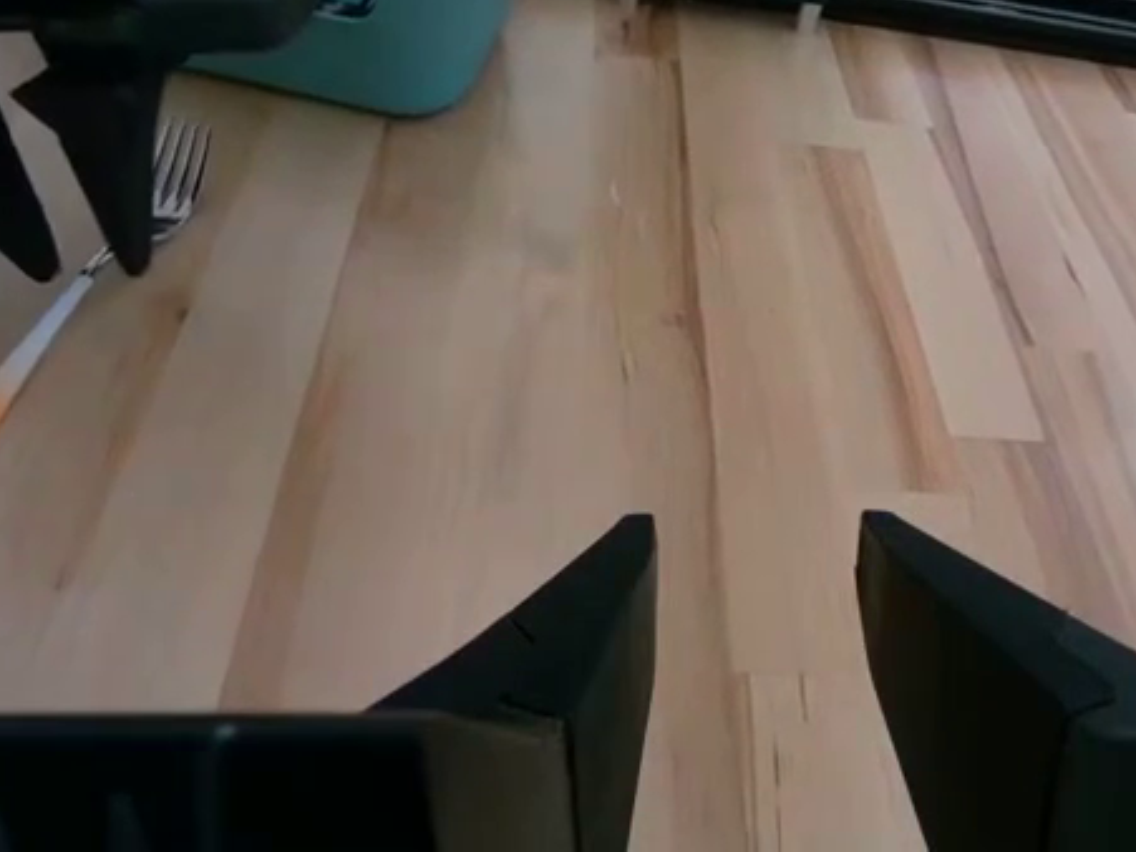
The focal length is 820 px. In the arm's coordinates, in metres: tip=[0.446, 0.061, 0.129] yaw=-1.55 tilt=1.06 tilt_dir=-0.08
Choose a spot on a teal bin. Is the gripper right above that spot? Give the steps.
Teal bin: pixel (389, 49)
Spot straight below the gripper: (638, 807)
Gap right in the image ≈ -0.119 m
Gap up in the image ≈ 0.264 m
Image right, in the arm's axes = (cos(yaw), sin(yaw)) = (cos(-1.55), sin(-1.55)) = (0.021, -1.000)
Image up, in the arm's axes = (-sin(yaw), cos(yaw)) = (1.000, 0.021)
Move = gap right × image right + gap up × image up = -0.119 × (0.021, -1.000) + 0.264 × (1.000, 0.021) = (0.262, 0.125) m
New position = tip + move = (0.446, 0.061) + (0.262, 0.125) = (0.708, 0.186) m
Distance to move = √(0.262² + 0.125²) = 0.290 m
Lined up (within 0.02 m)? 0.290 ≥ 0.02, so no
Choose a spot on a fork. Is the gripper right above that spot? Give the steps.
Fork: pixel (187, 142)
Spot straight below the gripper: (638, 807)
Gap right in the image ≈ -0.196 m
Gap up in the image ≈ 0.238 m
Image right, in the arm's axes = (cos(yaw), sin(yaw)) = (cos(-1.55), sin(-1.55)) = (0.021, -1.000)
Image up, in the arm's axes = (-sin(yaw), cos(yaw)) = (1.000, 0.021)
Move = gap right × image right + gap up × image up = -0.196 × (0.021, -1.000) + 0.238 × (1.000, 0.021) = (0.234, 0.201) m
New position = tip + move = (0.446, 0.061) + (0.234, 0.201) = (0.680, 0.262) m
Distance to move = √(0.234² + 0.201²) = 0.308 m
Lined up (within 0.02 m)? 0.308 ≥ 0.02, so no
